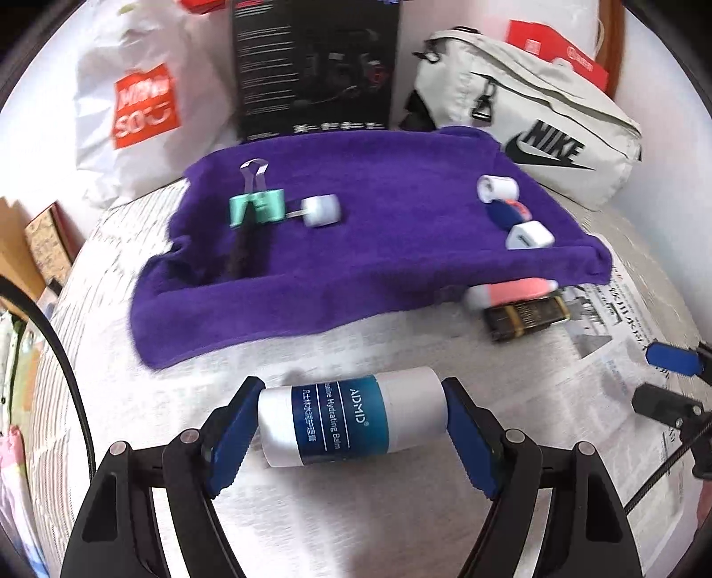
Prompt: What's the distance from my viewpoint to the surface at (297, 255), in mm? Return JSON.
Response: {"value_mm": 184}

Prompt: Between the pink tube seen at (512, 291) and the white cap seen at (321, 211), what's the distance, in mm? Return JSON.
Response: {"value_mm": 145}

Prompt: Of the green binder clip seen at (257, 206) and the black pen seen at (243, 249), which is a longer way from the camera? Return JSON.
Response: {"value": "green binder clip"}

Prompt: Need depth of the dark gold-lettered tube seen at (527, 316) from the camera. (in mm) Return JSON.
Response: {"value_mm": 155}

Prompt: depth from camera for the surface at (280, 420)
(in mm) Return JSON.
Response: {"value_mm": 93}

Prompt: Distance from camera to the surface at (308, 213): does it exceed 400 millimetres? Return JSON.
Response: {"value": false}

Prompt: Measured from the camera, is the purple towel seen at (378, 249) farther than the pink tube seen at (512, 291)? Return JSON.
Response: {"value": true}

